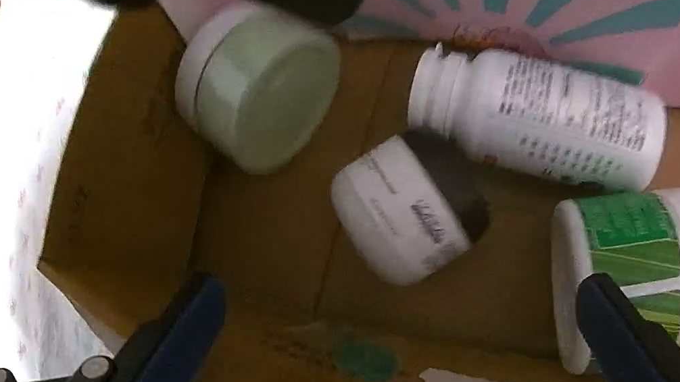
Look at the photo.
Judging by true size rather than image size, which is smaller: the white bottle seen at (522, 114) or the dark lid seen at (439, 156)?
dark lid
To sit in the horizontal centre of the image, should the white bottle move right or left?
left
